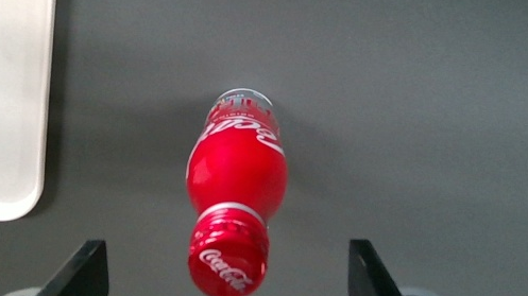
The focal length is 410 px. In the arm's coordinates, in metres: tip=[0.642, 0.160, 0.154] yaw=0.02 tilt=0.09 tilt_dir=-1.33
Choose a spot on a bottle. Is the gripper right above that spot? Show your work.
Bottle: pixel (236, 177)
Going straight down, the gripper lands at: (223, 246)
Gap right in the image ≈ 0.005 m
Gap up in the image ≈ 0.019 m
Image right, in the arm's axes = (cos(yaw), sin(yaw)) = (cos(0.02), sin(0.02)) = (1.000, 0.020)
Image up, in the arm's axes = (-sin(yaw), cos(yaw)) = (-0.020, 1.000)
Move = gap right × image right + gap up × image up = 0.005 × (1.000, 0.020) + 0.019 × (-0.020, 1.000) = (0.005, 0.019) m
Goal = tip + move = (0.642, 0.160) + (0.005, 0.019) = (0.647, 0.179) m
Length of the move = √(0.005² + 0.019²) = 0.01965 m
Lined up (within 0.02 m)? 0.01965 < 0.02, so yes
